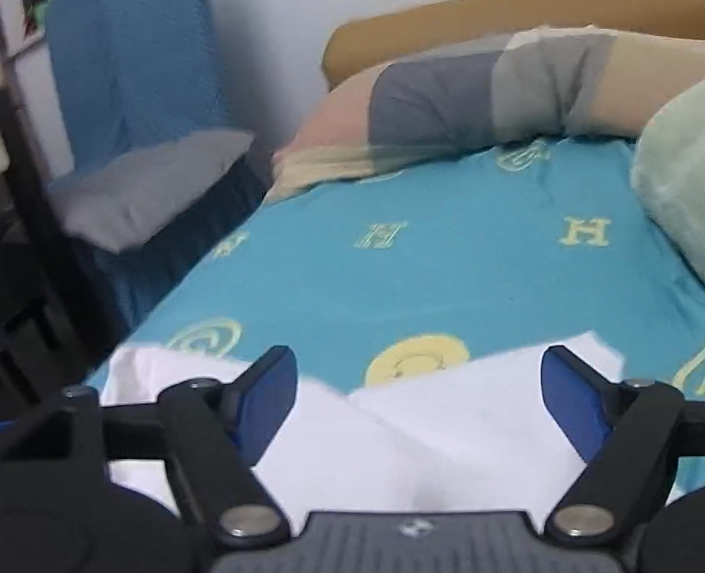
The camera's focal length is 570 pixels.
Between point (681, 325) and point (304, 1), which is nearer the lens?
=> point (681, 325)
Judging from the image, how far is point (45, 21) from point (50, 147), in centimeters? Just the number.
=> 48.2
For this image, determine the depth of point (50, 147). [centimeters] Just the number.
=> 174.1
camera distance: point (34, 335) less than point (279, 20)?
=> nope
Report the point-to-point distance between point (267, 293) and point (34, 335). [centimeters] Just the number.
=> 141.2
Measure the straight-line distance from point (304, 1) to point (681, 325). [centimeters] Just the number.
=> 108.9
